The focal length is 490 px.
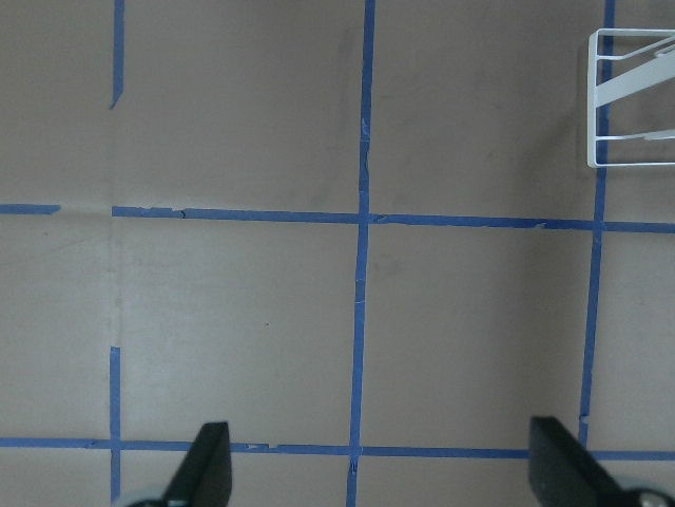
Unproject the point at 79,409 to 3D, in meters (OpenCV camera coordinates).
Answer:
(-0.268, 0.161, 0.493)

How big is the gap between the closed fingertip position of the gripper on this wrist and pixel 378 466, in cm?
38.0

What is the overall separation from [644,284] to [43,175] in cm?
61.0

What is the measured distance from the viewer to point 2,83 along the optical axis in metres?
0.469

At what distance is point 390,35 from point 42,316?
0.442 meters

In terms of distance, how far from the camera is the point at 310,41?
0.471 m

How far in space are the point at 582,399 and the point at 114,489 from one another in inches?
19.31

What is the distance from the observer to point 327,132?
477mm

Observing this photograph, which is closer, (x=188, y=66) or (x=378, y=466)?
(x=188, y=66)

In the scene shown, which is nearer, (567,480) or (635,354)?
(567,480)

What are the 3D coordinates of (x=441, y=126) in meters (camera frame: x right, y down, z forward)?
(0.096, -0.122, 0.479)

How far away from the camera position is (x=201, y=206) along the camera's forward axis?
480 millimetres

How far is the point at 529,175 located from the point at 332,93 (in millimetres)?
211

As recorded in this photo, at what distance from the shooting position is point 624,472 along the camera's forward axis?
0.507 metres

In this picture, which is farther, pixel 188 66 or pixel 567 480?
pixel 188 66

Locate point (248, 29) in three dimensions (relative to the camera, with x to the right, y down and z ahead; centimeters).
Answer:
(-9.2, -21.3, 46.9)

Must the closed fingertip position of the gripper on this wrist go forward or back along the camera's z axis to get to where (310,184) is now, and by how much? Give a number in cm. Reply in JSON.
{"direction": "forward", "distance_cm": 32.1}

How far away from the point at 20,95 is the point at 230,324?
0.988 feet

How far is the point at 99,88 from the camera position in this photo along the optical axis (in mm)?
471

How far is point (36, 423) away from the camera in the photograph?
1.618 ft

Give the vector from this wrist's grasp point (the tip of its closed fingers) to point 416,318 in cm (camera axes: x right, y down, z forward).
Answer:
(6.2, 0.9, 33.3)

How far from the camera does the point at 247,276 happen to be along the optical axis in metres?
0.486

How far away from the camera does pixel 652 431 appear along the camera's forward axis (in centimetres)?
50.5

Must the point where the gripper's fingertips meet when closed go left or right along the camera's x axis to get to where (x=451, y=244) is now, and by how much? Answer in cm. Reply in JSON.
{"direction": "right", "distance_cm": 9.7}

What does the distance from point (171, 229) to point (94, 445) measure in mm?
235
